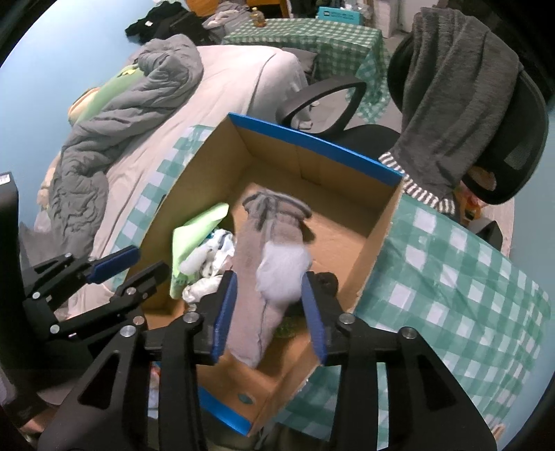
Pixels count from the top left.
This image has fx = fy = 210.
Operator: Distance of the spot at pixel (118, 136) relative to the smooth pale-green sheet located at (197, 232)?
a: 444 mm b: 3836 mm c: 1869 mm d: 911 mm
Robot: d
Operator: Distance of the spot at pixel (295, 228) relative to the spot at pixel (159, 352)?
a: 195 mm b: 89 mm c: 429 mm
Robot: a
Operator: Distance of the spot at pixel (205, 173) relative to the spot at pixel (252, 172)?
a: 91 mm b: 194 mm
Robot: a
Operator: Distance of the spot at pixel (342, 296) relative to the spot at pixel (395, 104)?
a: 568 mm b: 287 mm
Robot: a
